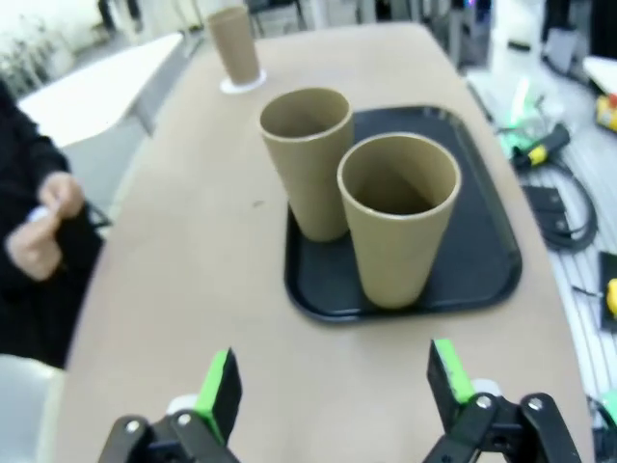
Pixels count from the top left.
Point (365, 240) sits 256 millimetres from the camera.
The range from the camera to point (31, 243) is 372 millimetres.
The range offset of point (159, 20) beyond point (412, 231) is 2812 millimetres.
